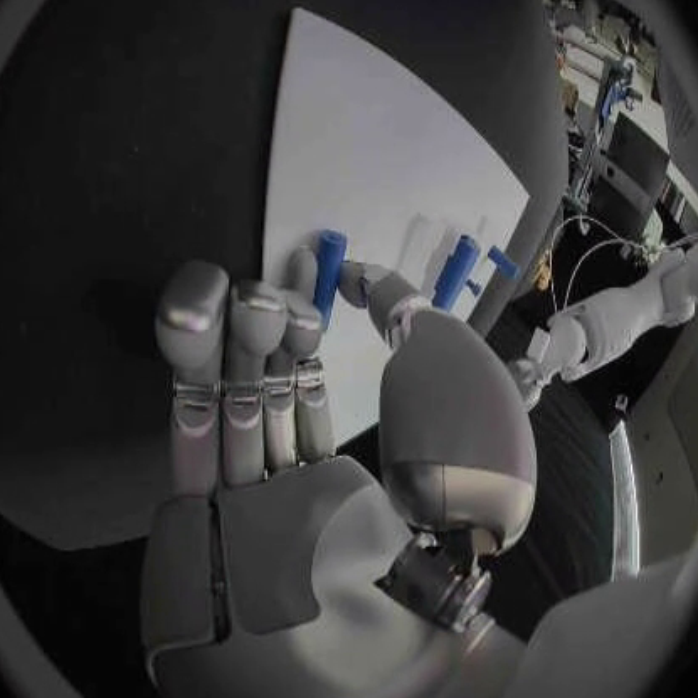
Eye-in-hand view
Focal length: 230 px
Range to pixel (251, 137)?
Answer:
7.2 cm
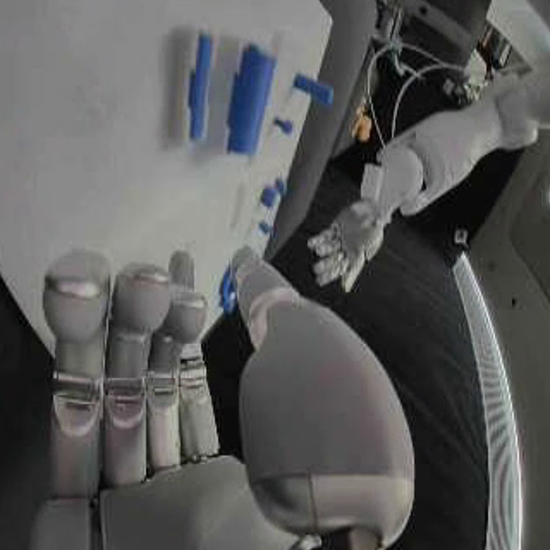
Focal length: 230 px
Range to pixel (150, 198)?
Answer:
13.4 cm
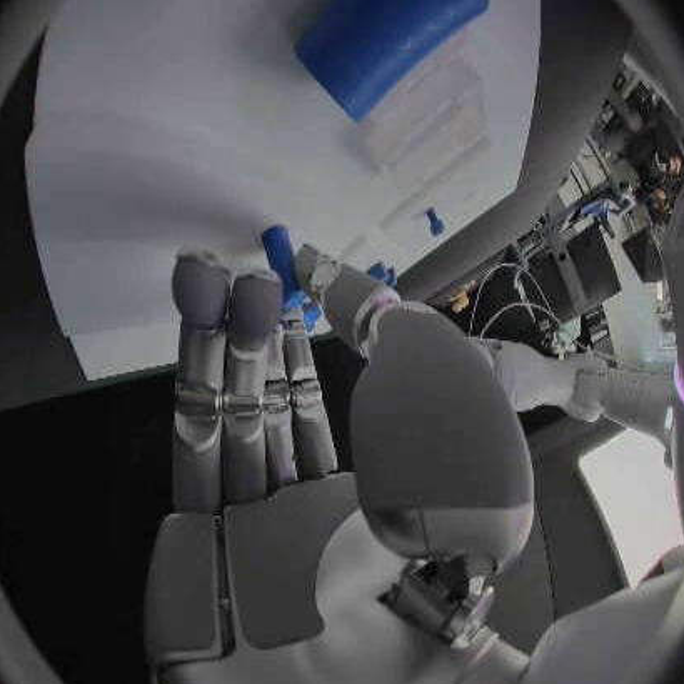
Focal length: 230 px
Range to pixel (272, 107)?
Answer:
7.0 cm
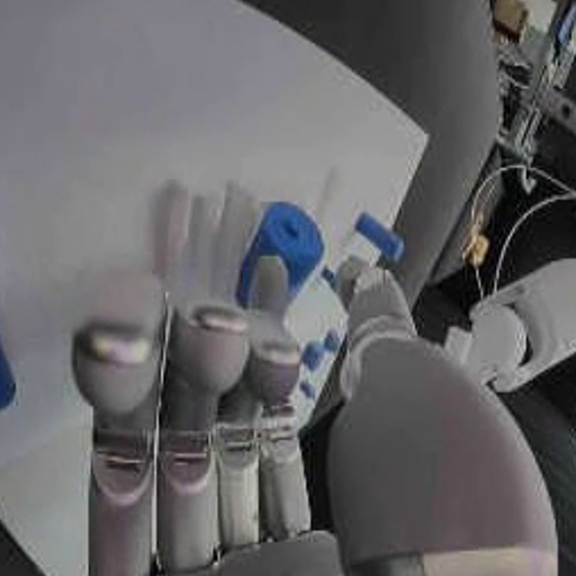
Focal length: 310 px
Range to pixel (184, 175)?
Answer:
13.1 cm
